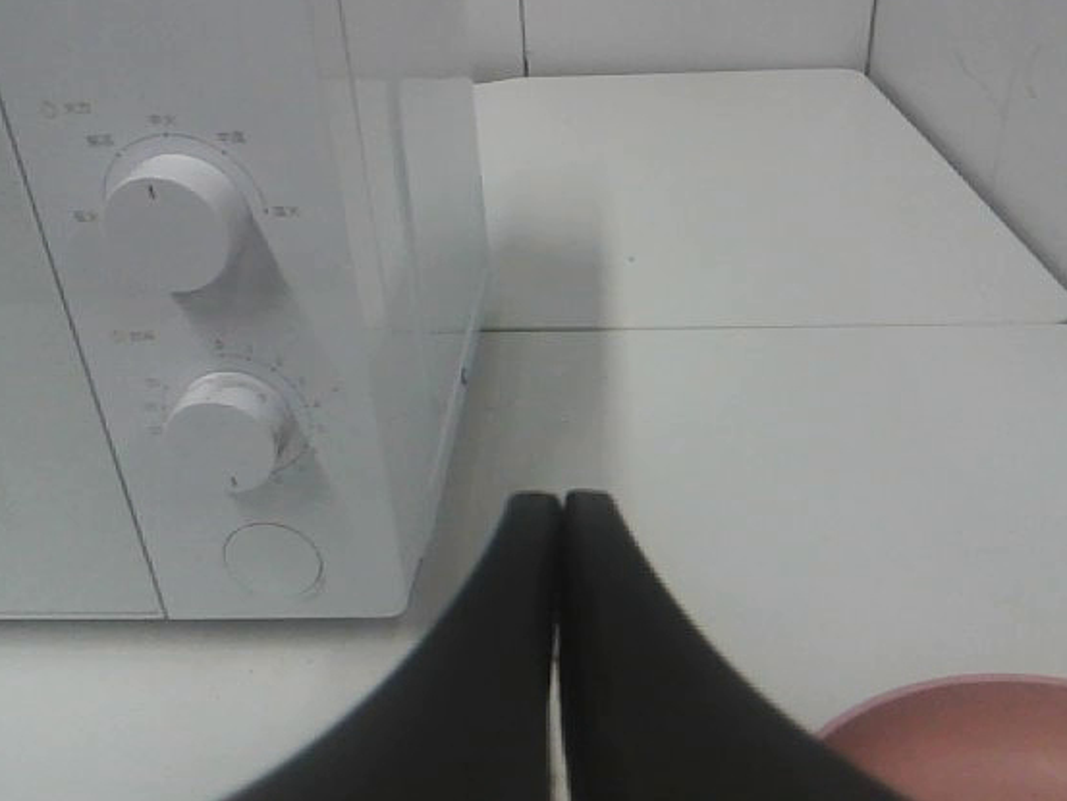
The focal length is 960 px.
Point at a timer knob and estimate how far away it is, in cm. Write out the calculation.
Position in the image: (178, 219)
Endpoints: (125, 269), (226, 176)
Span in the image = √((226 − 125)² + (269 − 176)²) = 137 px
Actual span ≈ 4.0 cm
Distance from the camera = focal length × actual span ÷ span in the image = 960 × 4.0 ÷ 137 = 28.0 cm
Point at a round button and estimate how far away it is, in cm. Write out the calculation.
Position in the image: (273, 558)
Endpoints: (224, 560), (321, 560)
Span in the image = 321 − 224 = 97 px
Actual span ≈ 3.5 cm
Distance from the camera = focal length × actual span ÷ span in the image = 960 × 3.5 ÷ 97 = 34.6 cm
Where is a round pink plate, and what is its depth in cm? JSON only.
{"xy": [961, 742], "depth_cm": 31.4}
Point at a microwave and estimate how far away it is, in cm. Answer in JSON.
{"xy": [217, 259], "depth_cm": 27.8}
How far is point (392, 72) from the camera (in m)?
0.355
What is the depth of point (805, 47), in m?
1.010
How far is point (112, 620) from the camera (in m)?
0.394
